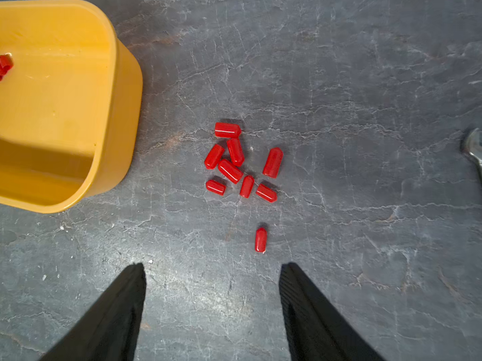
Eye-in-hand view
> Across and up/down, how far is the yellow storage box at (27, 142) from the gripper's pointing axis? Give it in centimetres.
The gripper should go 21.9 cm left and 2.3 cm down.
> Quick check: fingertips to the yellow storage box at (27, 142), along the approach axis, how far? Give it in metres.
Roughly 0.180 m ahead of the tips.
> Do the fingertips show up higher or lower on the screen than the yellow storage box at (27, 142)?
In the picture, the fingertips appear lower than the yellow storage box at (27, 142).
